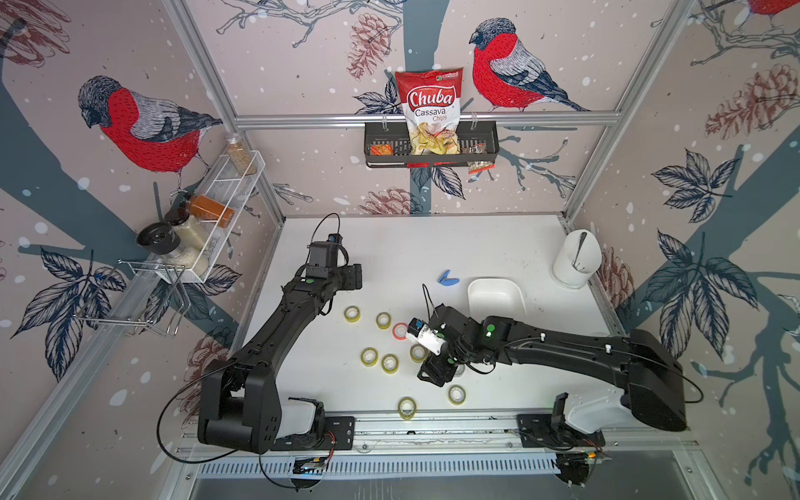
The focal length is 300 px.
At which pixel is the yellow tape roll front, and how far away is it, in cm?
(456, 393), 80.1 cm
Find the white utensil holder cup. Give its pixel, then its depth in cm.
(577, 260), 97.6 cm
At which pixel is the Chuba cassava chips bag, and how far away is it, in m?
(430, 99), 0.817 m
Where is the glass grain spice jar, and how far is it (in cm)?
(241, 160), 86.6 cm
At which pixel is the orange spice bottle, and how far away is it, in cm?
(203, 208), 72.4 cm
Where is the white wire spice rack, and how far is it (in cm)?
(219, 204), 74.6 cm
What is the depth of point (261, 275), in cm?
111.7
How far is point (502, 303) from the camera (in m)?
0.982
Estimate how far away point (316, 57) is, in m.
0.834
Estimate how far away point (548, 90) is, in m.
0.913
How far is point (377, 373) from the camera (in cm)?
84.9
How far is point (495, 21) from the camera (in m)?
0.784
